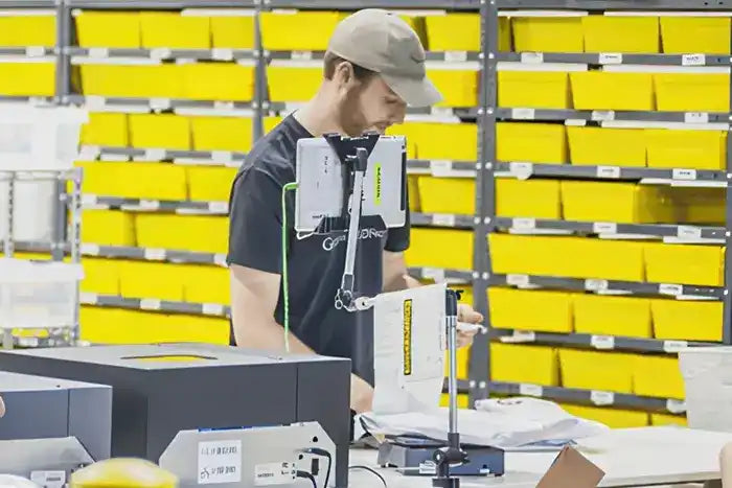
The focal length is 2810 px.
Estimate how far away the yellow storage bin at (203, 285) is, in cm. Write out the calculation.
Edges: (183, 285), (229, 285)
Physical size ≈ 24.1 cm
Apparent size = 229 − 183 = 46 px
Distance = focal length × physical size / apparent size = 2810 × 24.1 / 46 = 1472.2 cm
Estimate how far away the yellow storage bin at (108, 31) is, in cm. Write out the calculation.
Edges: (76, 29), (140, 29)
Physical size ≈ 35.0 cm
Apparent size = 140 − 76 = 64 px
Distance = focal length × physical size / apparent size = 2810 × 35.0 / 64 = 1536.7 cm
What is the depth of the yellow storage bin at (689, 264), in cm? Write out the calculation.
Edges: (644, 262), (724, 266)
Physical size ≈ 36.3 cm
Apparent size = √((724 − 644)² + (266 − 262)²) = 80 px
Distance = focal length × physical size / apparent size = 2810 × 36.3 / 80 = 1275.0 cm
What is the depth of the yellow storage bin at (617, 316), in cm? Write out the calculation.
Edges: (572, 314), (652, 319)
Physical size ≈ 37.1 cm
Apparent size = √((652 − 572)² + (319 − 314)²) = 80 px
Distance = focal length × physical size / apparent size = 2810 × 37.1 / 80 = 1303.1 cm
